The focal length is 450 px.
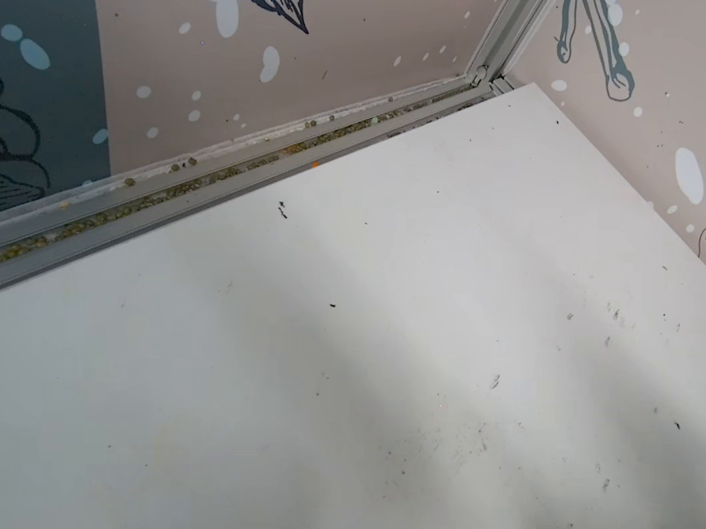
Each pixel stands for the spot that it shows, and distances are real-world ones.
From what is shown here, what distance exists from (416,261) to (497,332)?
0.075 m

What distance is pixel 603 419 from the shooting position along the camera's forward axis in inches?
11.57

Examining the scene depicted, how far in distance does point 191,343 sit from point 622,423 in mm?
292

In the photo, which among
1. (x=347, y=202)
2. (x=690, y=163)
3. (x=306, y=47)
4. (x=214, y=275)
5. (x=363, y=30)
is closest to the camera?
(x=214, y=275)

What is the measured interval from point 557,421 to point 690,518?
0.409 feet

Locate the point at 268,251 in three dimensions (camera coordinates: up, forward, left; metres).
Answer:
(0.006, 0.282, 0.046)

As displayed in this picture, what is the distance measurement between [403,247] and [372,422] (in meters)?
0.123

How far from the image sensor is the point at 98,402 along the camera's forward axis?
8.32 inches

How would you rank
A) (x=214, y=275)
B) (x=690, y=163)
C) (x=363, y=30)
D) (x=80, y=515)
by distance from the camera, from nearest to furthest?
(x=80, y=515) → (x=214, y=275) → (x=363, y=30) → (x=690, y=163)

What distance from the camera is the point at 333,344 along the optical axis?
0.855 ft

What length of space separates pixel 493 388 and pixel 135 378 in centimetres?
19.6

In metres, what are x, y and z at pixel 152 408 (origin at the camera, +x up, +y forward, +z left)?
(-0.060, 0.216, 0.085)

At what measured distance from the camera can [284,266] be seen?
280mm

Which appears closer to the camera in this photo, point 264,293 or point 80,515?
point 80,515

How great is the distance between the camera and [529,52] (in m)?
0.560

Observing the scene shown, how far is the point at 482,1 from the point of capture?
49.5cm

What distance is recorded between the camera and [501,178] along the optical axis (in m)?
0.412

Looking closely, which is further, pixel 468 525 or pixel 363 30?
pixel 363 30

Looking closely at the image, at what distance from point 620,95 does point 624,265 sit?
21.9 centimetres

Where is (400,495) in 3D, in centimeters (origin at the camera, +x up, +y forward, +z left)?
(-11.1, 22.4, -2.5)

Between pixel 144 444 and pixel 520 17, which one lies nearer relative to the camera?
pixel 144 444

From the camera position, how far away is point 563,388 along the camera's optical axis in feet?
0.975

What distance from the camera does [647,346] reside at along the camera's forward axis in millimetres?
356
